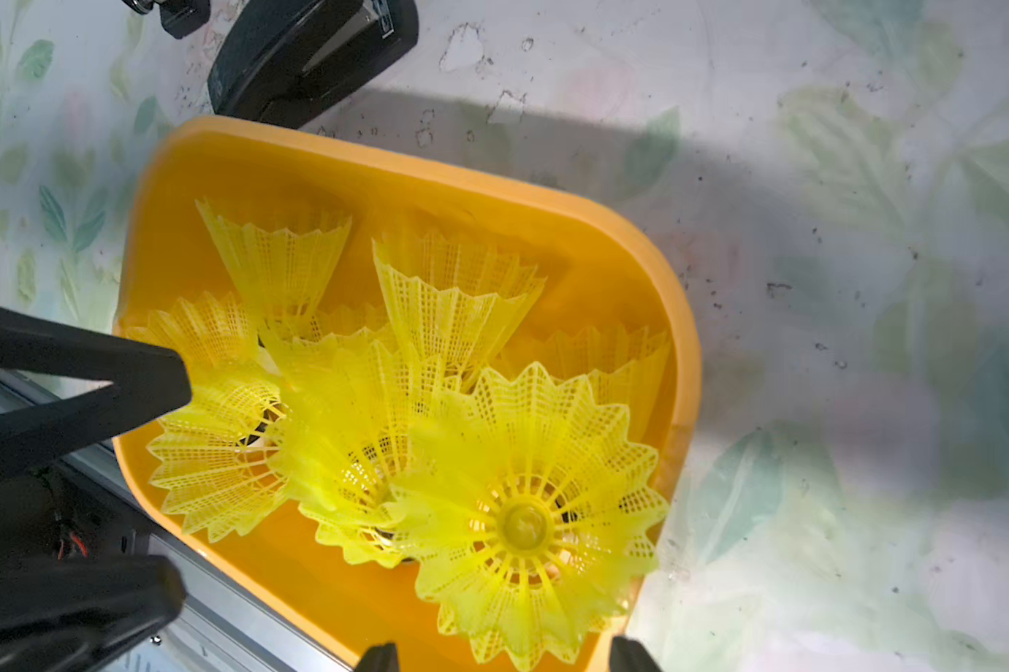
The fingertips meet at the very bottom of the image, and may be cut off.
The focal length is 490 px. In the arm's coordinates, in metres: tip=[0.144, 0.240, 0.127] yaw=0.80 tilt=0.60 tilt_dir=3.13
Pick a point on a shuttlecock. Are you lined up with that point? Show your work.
Shuttlecock: pixel (527, 529)
Going straight down, the gripper lands at: (556, 574)
Error right in the picture ≈ -0.008 m
Error up in the picture ≈ 0.010 m
Picture right, in the arm's axes = (cos(yaw), sin(yaw)) = (cos(0.80), sin(0.80)) = (0.697, 0.717)
Picture up, in the arm's axes = (-sin(yaw), cos(yaw)) = (-0.717, 0.697)
Move = error right × picture right + error up × picture up = -0.008 × (0.697, 0.717) + 0.010 × (-0.717, 0.697) = (-0.013, 0.001) m
Target = tip + move = (0.144, 0.240) + (-0.013, 0.001) = (0.131, 0.241) m
Distance to move = √((-0.013)² + 0.001²) = 0.013 m
Lined up (within 0.02 m)? 0.013 < 0.02, so yes
